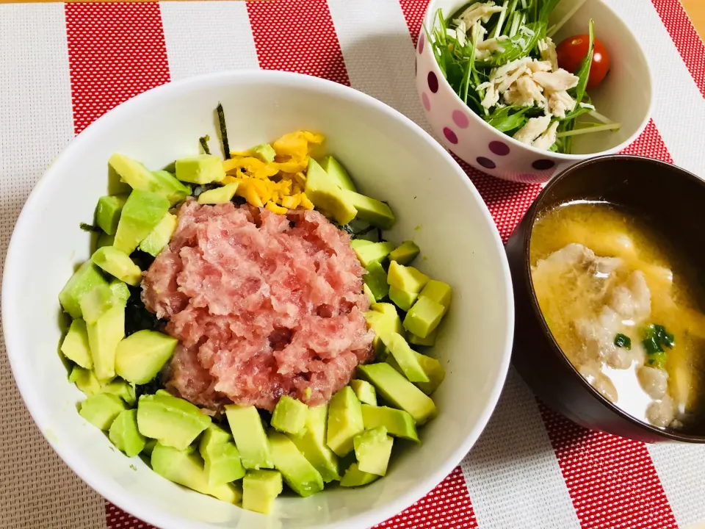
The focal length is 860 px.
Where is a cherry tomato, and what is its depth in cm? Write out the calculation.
Location: (579, 53)
Endpoints: (560, 43), (606, 72)
Apparent size = √((606 − 560)² + (72 − 43)²) = 54 px
Actual size ≈ 2.5 cm
Depth = focal length × actual size ÷ apparent size = 860 × 2.5 ÷ 54 = 39.8 cm
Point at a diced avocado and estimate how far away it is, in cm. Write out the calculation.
Location: (189, 472)
Endpoints: (152, 451), (239, 500)
Apparent size = √((239 − 152)² + (500 − 451)²) = 100 px
Actual size ≈ 3.4 cm
Depth = focal length × actual size ÷ apparent size = 860 × 3.4 ÷ 100 = 29.2 cm
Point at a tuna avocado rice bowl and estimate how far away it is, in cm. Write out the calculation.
Location: (252, 322)
Endpoints: (82, 225), (429, 419)
Apparent size = √((429 − 82)² + (419 − 225)²) = 398 px
Actual size ≈ 14.3 cm
Depth = focal length × actual size ÷ apparent size = 860 × 14.3 ÷ 398 = 30.9 cm
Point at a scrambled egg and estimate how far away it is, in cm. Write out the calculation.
Location: (275, 173)
Endpoints: (236, 192), (324, 138)
Apparent size = √((324 − 236)² + (192 − 138)²) = 103 px
Actual size ≈ 4.1 cm
Depth = focal length × actual size ÷ apparent size = 860 × 4.1 ÷ 103 = 34.2 cm
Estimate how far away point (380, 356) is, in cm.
32.3
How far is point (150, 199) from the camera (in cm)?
31.4
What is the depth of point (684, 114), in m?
0.44
